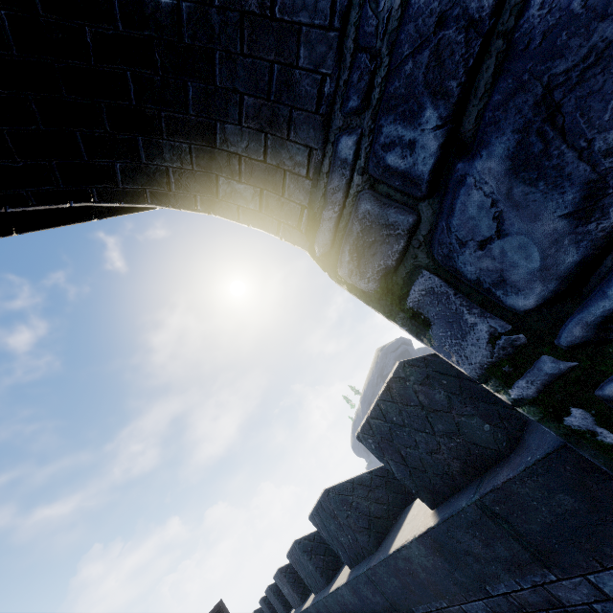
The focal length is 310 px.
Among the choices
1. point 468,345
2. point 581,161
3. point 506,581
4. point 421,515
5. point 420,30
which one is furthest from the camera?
point 421,515

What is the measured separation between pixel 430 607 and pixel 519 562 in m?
1.71

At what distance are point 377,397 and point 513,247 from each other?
2033 mm

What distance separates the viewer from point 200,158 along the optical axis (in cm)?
206

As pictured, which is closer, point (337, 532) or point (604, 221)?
point (604, 221)

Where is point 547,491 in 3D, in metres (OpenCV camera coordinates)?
(1.40, 1.08, 1.78)

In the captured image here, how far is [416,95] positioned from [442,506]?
3.20 m

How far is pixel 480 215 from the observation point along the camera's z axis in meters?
1.29

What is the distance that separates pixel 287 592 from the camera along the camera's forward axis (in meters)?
8.55

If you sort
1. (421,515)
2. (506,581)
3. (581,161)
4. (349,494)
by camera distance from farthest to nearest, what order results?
(349,494) > (421,515) > (506,581) > (581,161)

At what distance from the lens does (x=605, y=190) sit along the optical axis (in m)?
1.01

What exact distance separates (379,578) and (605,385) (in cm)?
389

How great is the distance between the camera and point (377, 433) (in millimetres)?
3107

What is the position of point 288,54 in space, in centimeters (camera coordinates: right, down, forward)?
(-9, -130, 158)

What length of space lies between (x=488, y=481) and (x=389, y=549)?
6.66ft

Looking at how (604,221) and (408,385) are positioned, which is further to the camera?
(408,385)

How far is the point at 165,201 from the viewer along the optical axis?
7.40ft

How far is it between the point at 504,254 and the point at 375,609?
5.16m

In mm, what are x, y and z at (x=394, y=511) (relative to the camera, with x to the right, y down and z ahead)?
(1271, 2980, 4445)

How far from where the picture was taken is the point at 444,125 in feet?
4.11

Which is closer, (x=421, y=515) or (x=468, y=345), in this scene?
(x=468, y=345)

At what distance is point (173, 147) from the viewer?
202cm

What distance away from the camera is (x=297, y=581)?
324 inches
